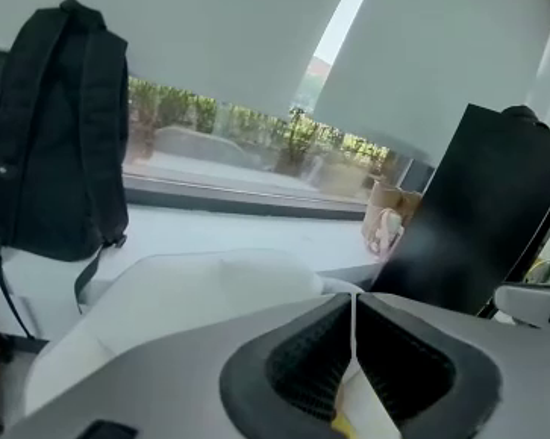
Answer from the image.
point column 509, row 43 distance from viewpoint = 59 cm.
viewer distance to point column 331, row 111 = 63 cm.
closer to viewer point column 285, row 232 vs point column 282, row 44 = Point column 282, row 44.
